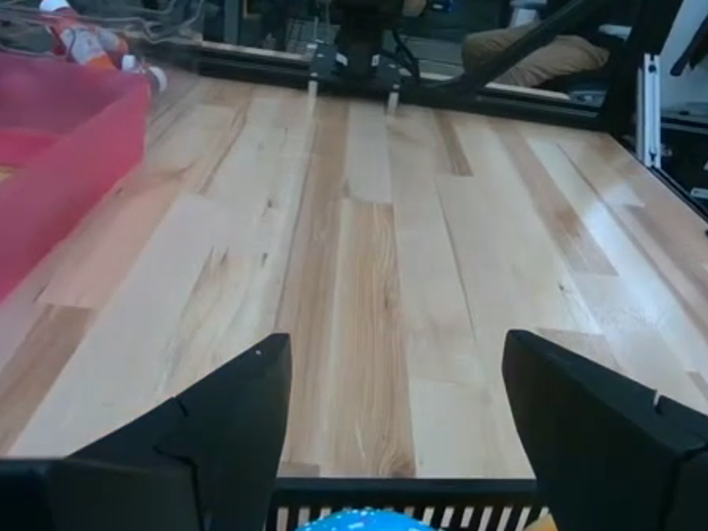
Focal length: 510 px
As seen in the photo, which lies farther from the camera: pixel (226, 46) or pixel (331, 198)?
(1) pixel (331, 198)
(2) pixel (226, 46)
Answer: 2
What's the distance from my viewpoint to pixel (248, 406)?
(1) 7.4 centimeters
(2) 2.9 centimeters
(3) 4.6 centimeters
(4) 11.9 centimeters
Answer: 1
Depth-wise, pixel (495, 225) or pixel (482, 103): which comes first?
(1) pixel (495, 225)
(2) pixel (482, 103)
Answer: 1
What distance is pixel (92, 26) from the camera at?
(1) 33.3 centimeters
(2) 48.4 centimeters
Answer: 2
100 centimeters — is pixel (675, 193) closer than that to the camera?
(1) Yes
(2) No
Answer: 1
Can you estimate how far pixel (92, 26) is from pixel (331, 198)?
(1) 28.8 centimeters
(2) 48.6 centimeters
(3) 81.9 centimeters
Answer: 1
